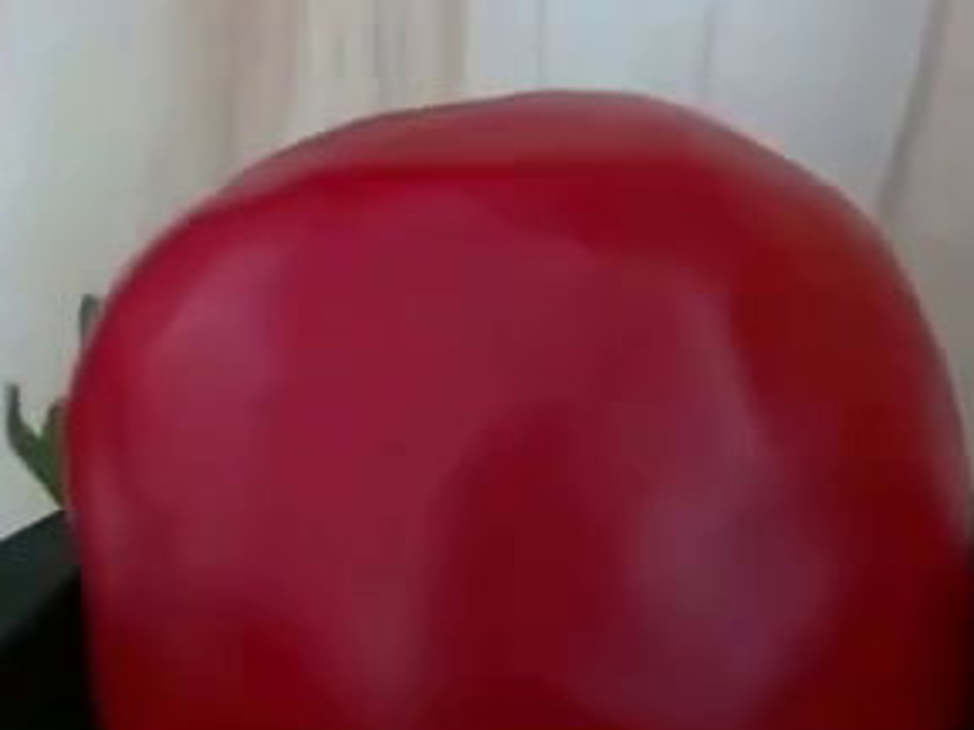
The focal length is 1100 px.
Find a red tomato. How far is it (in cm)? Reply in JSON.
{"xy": [522, 474], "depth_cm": 6.7}
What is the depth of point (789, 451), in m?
0.068
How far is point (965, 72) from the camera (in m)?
0.116
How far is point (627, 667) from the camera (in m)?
0.066
